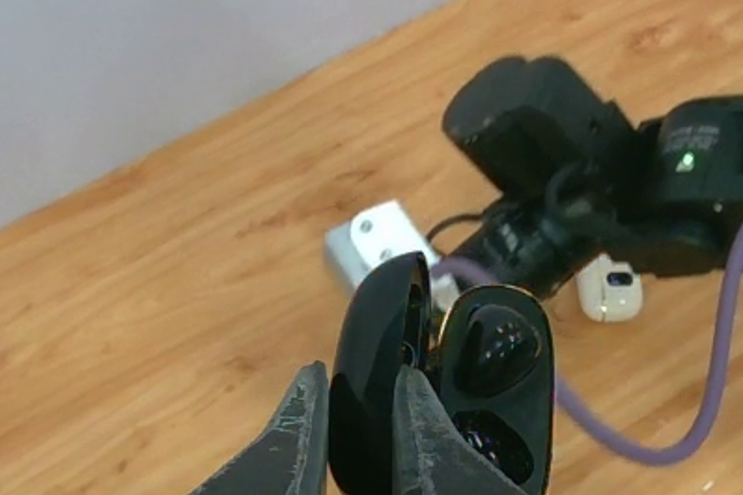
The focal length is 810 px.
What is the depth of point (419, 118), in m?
0.716
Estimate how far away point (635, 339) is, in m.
0.588
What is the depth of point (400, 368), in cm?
14.3
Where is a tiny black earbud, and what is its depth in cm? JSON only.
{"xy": [503, 348], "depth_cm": 15.4}
